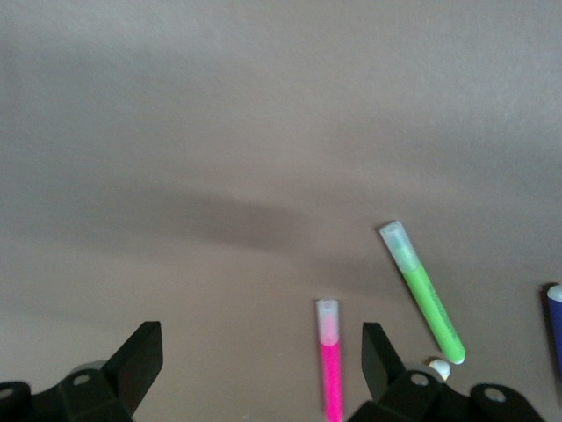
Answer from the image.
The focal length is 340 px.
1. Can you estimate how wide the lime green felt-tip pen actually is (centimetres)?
1.6 cm
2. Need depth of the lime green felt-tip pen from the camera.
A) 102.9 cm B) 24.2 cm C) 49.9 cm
B) 24.2 cm
